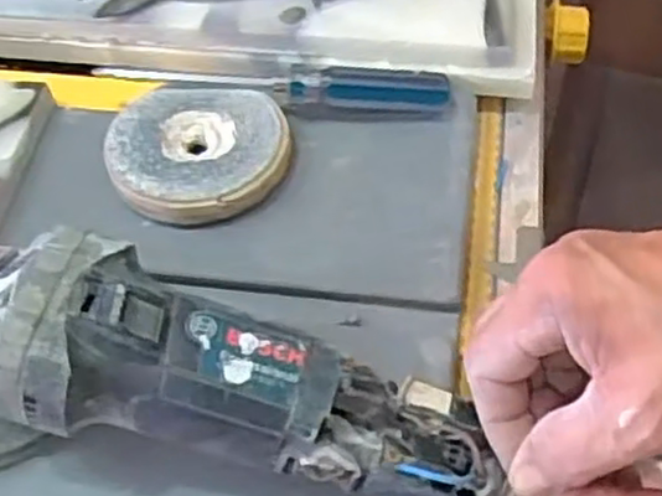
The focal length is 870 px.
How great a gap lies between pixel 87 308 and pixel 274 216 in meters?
0.16

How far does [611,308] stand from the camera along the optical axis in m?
0.30

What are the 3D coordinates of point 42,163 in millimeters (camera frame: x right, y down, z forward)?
(-165, -49, 502)

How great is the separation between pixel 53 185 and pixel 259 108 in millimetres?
124

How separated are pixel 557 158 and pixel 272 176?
0.62 metres

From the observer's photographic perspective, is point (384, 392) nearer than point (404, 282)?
Yes

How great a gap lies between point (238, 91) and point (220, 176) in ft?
0.23

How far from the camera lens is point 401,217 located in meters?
0.47

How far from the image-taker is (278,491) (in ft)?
1.24

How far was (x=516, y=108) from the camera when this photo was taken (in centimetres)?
53.4

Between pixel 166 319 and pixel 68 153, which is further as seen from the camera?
pixel 68 153

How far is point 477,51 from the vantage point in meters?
0.52

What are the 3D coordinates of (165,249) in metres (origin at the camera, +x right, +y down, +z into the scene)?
(-0.087, 0.001, 0.463)

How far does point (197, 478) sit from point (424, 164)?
0.721 ft

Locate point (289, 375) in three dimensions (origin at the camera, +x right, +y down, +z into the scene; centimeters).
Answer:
(-1.6, 5.0, 34.3)

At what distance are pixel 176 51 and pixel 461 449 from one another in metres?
0.32

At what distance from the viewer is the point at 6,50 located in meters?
0.56

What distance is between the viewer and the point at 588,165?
101.6cm

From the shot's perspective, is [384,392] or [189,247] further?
[189,247]

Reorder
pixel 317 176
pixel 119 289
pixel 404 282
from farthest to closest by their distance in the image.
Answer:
pixel 317 176, pixel 404 282, pixel 119 289

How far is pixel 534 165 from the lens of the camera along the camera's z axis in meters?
0.50

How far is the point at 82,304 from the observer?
0.33 meters

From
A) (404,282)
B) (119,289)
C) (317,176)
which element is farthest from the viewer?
(317,176)
